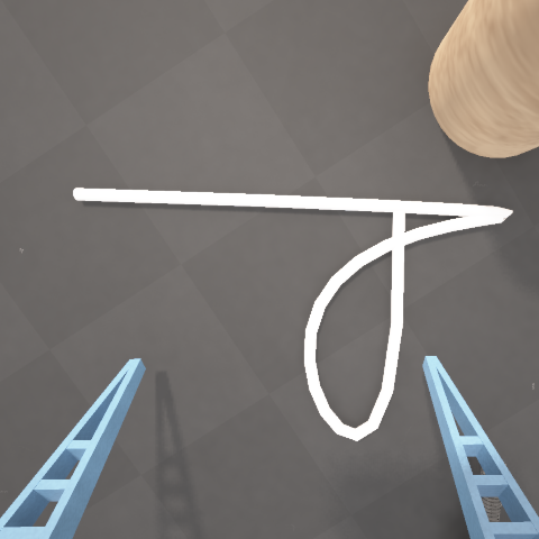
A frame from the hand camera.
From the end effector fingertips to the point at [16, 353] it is 10.0 centimetres.
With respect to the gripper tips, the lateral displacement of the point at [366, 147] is 3.0 centimetres to the right.
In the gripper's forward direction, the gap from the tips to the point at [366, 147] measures 5.2 centimetres.
